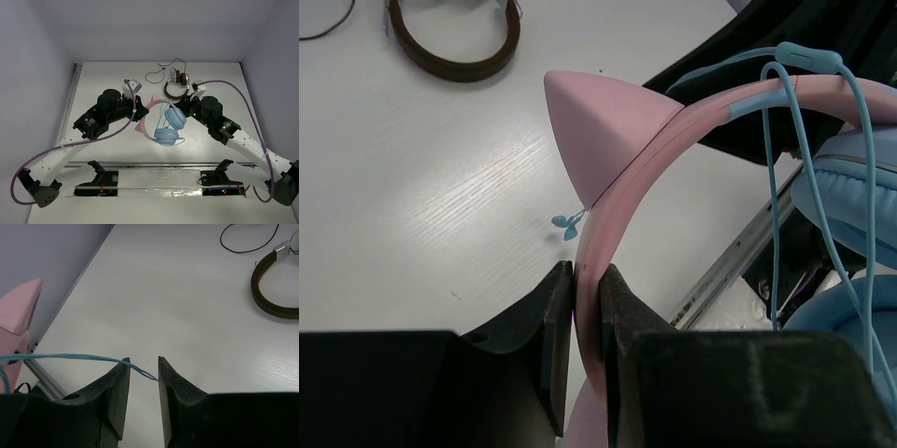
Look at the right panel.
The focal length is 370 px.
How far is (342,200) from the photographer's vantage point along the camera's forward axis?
372mm

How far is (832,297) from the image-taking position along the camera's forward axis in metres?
0.180

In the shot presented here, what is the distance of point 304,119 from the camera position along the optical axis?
1.242ft

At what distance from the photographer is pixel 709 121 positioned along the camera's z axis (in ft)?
0.375

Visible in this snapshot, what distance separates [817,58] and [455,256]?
369 millimetres

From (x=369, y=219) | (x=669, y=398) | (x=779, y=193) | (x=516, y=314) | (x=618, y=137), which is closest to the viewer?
(x=669, y=398)

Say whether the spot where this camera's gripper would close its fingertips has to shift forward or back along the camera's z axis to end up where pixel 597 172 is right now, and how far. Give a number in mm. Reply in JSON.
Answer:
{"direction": "back", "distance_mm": 28}

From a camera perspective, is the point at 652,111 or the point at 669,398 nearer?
the point at 669,398

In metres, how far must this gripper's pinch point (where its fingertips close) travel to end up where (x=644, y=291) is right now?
0.325

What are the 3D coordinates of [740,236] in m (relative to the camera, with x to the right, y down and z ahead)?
(0.205, 0.011, 0.534)

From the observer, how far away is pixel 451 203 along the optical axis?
40.8cm

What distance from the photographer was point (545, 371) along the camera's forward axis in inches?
2.99

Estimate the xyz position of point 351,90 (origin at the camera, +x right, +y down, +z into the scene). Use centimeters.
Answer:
(-27.7, -15.4, 40.2)

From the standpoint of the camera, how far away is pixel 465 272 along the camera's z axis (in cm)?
39.5

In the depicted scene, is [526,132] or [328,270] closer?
[328,270]

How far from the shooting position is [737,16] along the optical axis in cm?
20.3

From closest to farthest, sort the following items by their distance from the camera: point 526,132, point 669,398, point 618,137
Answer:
1. point 669,398
2. point 618,137
3. point 526,132

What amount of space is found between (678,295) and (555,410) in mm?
405

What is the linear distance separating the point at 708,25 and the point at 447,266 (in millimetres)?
580

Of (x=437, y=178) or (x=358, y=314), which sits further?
(x=437, y=178)

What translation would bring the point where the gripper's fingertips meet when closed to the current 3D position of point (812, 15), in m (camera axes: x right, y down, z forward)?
(0.099, -0.110, 0.009)

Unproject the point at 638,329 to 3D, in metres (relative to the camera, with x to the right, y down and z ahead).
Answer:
(0.008, 0.022, 0.081)

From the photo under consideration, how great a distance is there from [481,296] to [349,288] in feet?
0.410

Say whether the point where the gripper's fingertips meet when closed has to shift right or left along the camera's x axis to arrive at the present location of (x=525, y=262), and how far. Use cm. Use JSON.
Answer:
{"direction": "left", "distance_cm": 8.0}

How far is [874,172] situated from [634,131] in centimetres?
8.4

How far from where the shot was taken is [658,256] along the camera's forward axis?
481mm

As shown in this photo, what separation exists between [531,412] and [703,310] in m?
0.449
